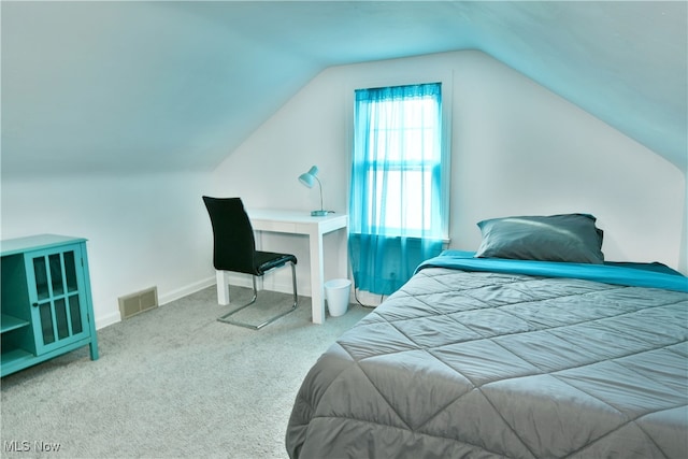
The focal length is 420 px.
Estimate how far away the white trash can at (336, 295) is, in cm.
336.9
